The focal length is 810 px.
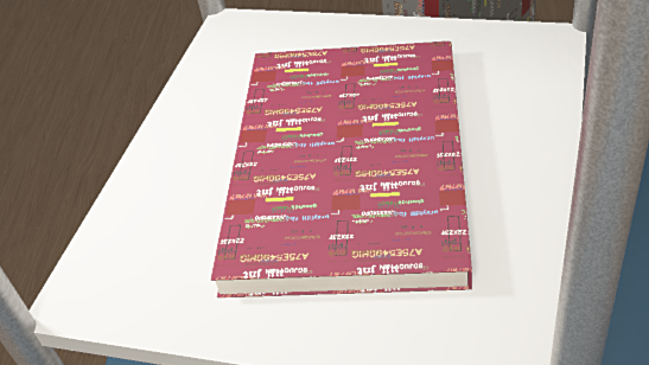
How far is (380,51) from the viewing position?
23.44 inches

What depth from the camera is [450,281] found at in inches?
17.88

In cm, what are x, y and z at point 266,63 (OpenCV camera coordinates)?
(-4.3, -8.9, 60.2)

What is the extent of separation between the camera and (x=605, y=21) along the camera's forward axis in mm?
228

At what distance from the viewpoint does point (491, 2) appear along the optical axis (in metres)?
0.74

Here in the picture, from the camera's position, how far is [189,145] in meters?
0.57

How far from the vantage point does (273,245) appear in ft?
1.56

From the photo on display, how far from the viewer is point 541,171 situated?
51.4 cm

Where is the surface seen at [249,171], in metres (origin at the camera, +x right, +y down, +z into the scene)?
(-0.048, -0.007, 0.522)

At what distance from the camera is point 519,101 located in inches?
22.20

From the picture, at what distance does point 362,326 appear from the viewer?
44.7cm
